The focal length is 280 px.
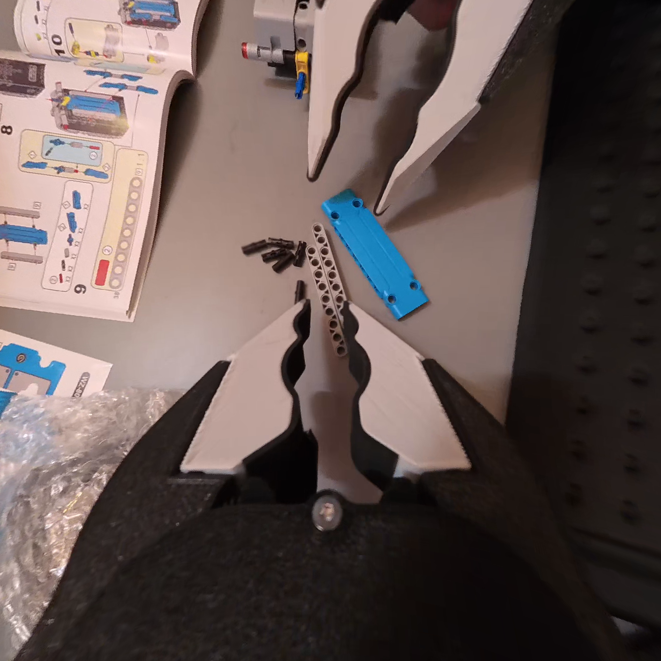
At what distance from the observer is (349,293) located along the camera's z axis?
17.6cm

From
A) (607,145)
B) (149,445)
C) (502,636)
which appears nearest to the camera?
(502,636)

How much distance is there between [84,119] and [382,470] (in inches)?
10.28

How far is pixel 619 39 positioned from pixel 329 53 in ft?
0.686

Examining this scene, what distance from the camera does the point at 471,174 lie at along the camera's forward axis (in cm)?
18.9

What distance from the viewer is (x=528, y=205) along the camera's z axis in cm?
18.5

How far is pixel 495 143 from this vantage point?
194 millimetres

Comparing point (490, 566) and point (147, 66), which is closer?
point (490, 566)

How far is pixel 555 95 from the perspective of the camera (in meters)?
0.192

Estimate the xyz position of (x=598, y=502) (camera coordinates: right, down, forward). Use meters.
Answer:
(0.127, 0.081, 0.132)

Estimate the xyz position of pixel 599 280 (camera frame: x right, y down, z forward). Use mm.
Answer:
(146, -27, 152)

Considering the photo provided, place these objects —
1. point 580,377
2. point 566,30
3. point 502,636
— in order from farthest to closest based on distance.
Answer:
point 566,30
point 580,377
point 502,636

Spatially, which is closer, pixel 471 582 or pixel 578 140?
pixel 471 582

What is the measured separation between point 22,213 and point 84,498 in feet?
0.599

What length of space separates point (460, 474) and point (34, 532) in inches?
6.47

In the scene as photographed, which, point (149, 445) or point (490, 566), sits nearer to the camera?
point (490, 566)

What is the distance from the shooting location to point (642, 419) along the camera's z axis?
13.7 centimetres

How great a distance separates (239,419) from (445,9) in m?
0.213

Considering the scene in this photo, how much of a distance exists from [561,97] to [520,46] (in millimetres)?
120

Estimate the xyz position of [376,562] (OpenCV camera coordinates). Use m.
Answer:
(0.007, 0.037, 0.045)

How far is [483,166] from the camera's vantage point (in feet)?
0.625

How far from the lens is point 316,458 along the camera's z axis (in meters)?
0.158

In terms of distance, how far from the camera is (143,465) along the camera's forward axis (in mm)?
63
